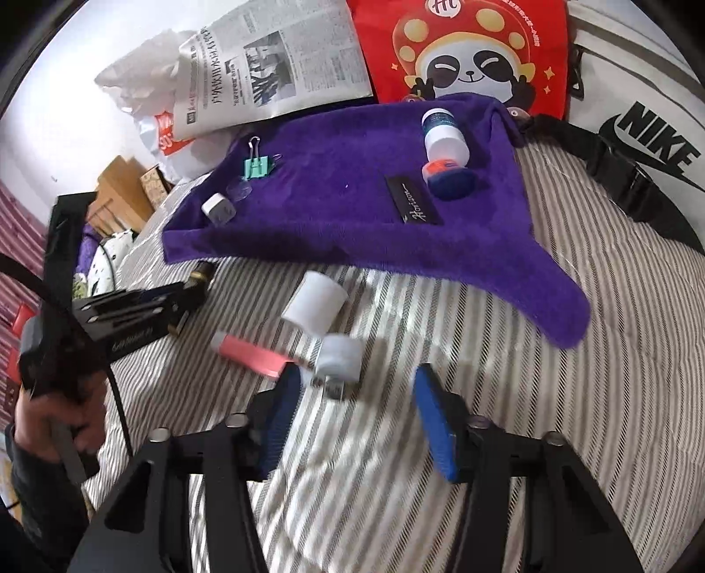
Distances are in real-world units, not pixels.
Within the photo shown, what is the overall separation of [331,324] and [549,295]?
12.3 cm

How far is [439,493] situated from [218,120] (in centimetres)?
42.7

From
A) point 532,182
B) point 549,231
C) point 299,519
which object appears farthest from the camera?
point 532,182

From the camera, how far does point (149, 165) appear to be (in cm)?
61.6

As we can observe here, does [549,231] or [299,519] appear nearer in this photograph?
[299,519]

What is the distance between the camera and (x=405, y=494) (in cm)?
10.6

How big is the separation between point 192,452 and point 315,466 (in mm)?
80

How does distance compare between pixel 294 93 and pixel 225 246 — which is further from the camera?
pixel 294 93

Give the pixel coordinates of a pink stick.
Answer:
(249, 355)

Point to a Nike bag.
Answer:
(643, 132)

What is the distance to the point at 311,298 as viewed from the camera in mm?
149

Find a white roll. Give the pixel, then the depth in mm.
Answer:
(315, 306), 148 mm

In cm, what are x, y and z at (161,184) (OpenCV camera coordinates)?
(-61.1, -35.8, 62.0)

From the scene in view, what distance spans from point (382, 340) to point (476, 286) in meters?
0.065

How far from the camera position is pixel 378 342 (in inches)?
6.00

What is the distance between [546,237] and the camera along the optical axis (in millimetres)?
155

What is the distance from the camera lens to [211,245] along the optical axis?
0.705 feet

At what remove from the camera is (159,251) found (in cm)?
30.6

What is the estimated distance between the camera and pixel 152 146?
1.091 ft

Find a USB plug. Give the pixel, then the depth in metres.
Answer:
(339, 359), 0.132 metres

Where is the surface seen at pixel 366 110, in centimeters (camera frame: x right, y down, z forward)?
(1.0, -21.8, 25.9)
